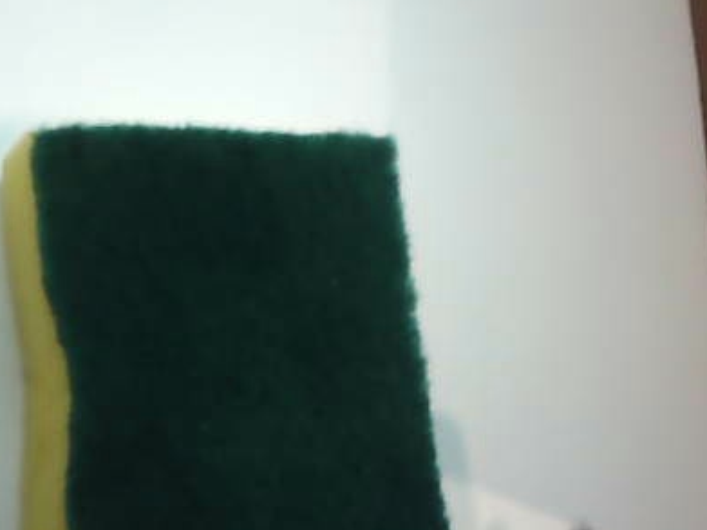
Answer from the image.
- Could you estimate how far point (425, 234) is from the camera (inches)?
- The depth is 7.8in.
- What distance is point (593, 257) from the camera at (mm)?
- Roughly 229mm from the viewpoint.
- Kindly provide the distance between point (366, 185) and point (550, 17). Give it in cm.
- The distance is about 11.6cm.
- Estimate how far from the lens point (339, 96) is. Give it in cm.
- 19.1cm or so.
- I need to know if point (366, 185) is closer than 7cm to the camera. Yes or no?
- no
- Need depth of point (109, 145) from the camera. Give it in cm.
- About 12.7cm.
